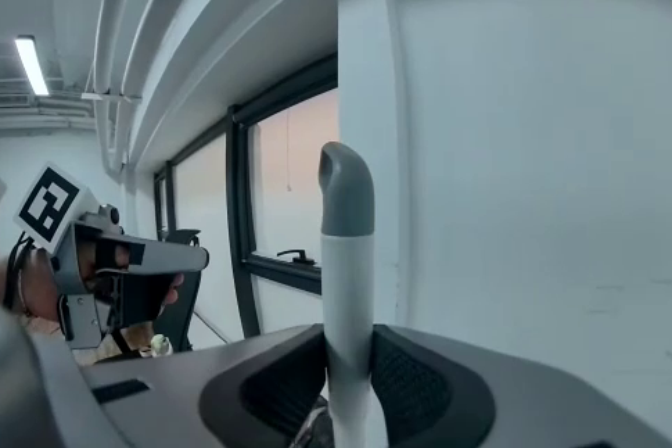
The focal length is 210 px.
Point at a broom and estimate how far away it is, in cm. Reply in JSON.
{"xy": [349, 276], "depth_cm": 8.7}
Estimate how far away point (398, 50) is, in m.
0.29
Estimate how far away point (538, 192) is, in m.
0.23
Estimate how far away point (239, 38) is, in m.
0.54
